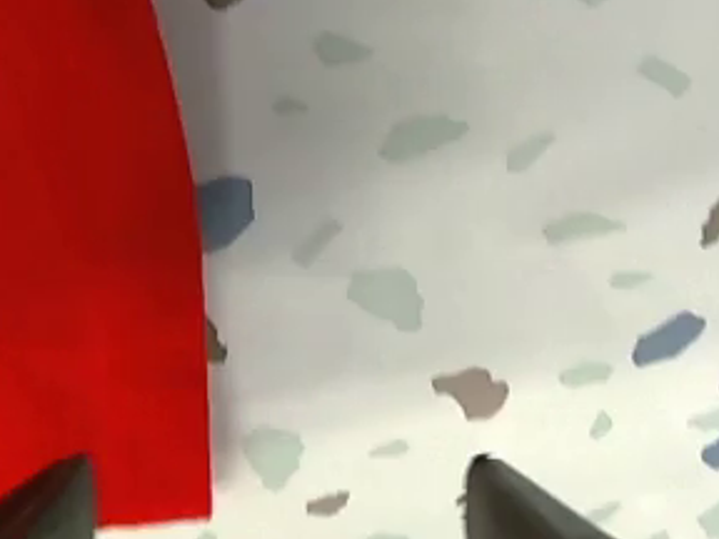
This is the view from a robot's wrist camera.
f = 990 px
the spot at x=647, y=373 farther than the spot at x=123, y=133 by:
6.8 centimetres
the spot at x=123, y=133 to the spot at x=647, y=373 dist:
12.4 centimetres
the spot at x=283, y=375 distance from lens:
18.7 centimetres
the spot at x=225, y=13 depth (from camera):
13.7 centimetres
